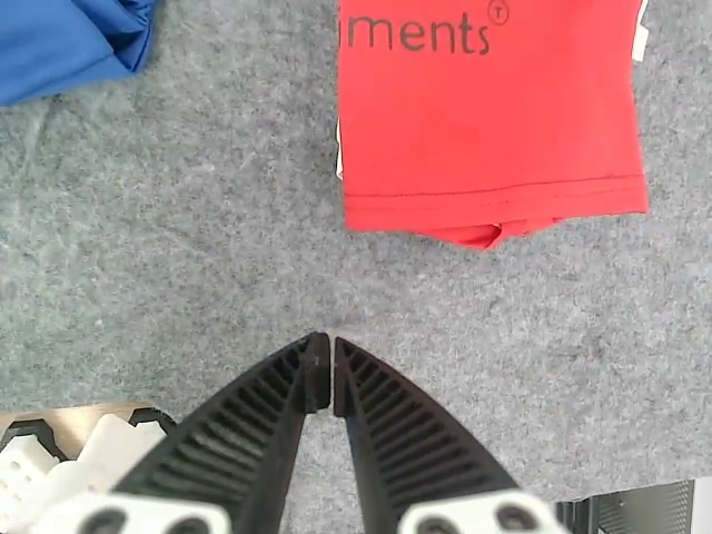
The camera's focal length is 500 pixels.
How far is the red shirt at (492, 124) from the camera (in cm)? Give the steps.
Real size ≈ 13.7 cm
Endpoints: (340, 124), (635, 124)
Size in pixels = 635 − 340 = 295 px
Distance = focal length × real size / size in pixels = 500 × 13.7 / 295 = 23.2 cm
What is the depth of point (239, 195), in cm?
24.6
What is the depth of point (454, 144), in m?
0.23
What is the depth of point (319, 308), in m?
0.27
